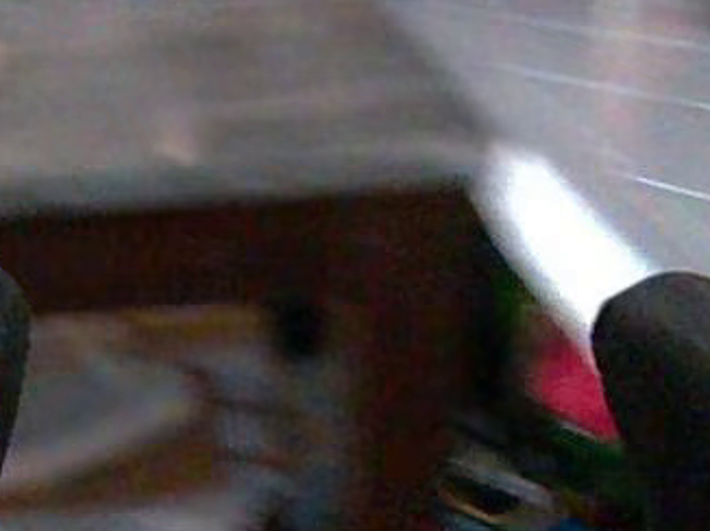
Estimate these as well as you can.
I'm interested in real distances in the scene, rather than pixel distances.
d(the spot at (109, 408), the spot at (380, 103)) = 56 cm
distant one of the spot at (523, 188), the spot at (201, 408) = The spot at (201, 408)
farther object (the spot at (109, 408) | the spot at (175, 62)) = The spot at (109, 408)
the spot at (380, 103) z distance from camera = 42 cm
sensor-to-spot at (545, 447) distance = 90 cm
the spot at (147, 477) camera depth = 84 cm
